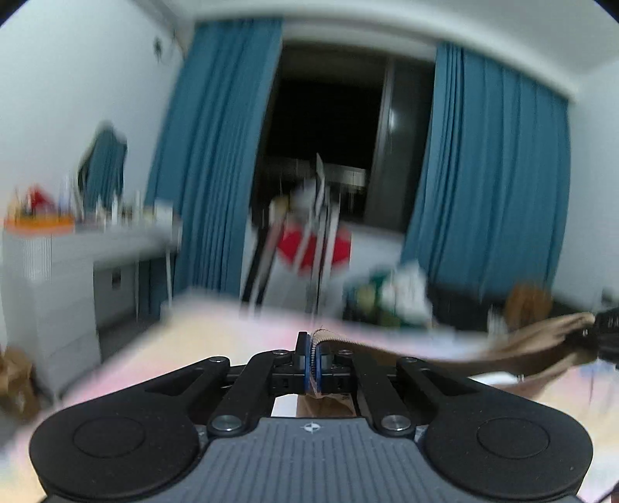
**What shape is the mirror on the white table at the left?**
The mirror looks roughly oval, with a rounded top.

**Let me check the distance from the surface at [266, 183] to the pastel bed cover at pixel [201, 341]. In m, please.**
1.91 m

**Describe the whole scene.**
A black gripper is in the foreground, with a strip of beige fabric stretching away from it to the right over a pale, pastel-coloured surface. Behind it is a white-walled room with a tall dark window between long blue curtains. A white dressing table with a mirror and small items on top stands on the left.

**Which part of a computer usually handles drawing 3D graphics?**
The graphics card, or GPU

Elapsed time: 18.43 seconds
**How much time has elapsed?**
18.43 seconds

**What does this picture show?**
It shows a black gripper and a piece of beige fabric over a pastel-coloured bed in a room with blue curtains.

